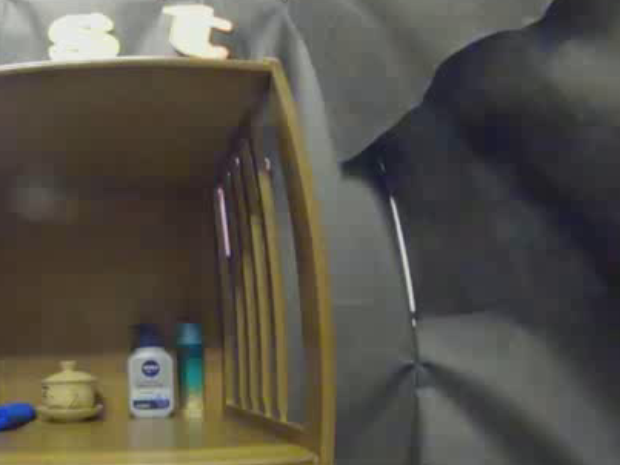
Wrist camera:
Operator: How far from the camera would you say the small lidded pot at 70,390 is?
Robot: Somewhere near 19.6 in.
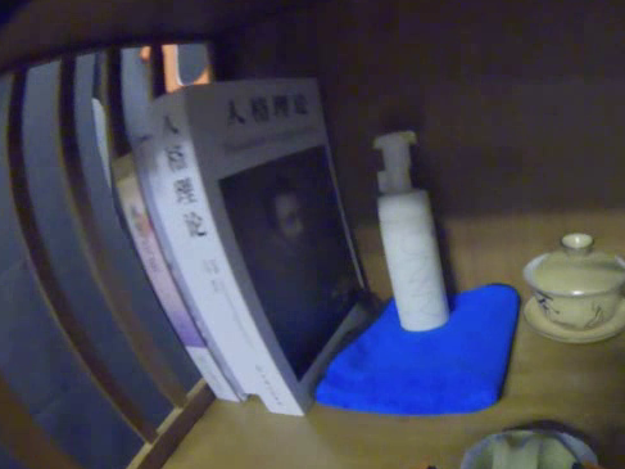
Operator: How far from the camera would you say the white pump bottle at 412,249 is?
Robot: Somewhere near 12.6 in.
